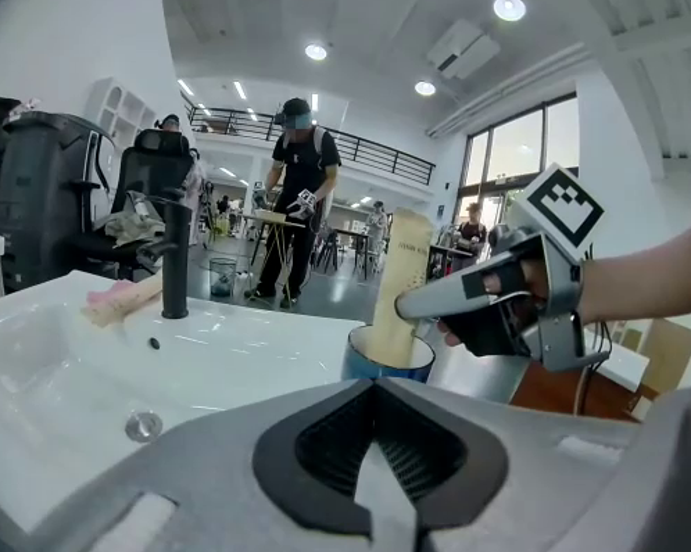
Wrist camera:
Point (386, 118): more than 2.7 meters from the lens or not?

Yes

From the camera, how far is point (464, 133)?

It's roughly 4.82 meters from the lens.

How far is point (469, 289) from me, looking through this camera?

The depth is 0.13 meters.

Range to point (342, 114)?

About 5.39 meters from the camera.

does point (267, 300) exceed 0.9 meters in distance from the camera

Yes

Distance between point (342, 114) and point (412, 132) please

Just about 2.24 meters.

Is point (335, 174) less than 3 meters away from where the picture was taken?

Yes

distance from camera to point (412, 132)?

It's about 5.56 meters away.

